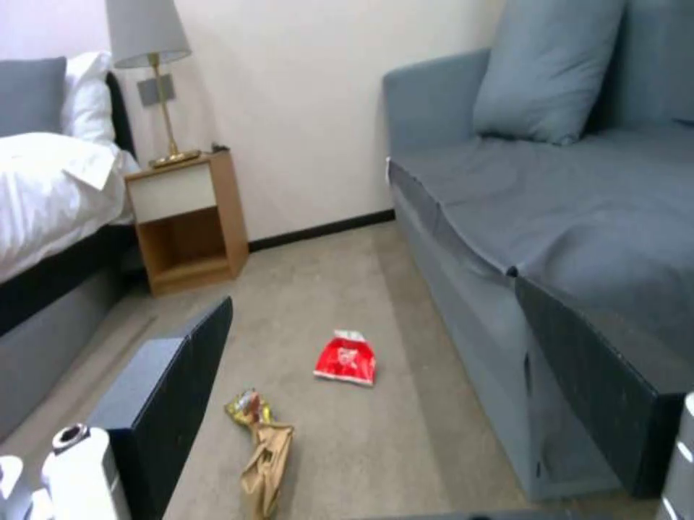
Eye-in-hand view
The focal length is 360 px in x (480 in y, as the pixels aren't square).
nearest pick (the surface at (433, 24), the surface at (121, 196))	the surface at (121, 196)
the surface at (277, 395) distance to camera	2.9 ft
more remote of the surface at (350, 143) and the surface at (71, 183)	the surface at (350, 143)
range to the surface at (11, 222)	3.3 ft
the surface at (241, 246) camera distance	6.0 ft
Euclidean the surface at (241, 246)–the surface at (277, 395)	3.5 ft
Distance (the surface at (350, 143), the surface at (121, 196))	3.5 ft
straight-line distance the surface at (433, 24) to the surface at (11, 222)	5.8 ft
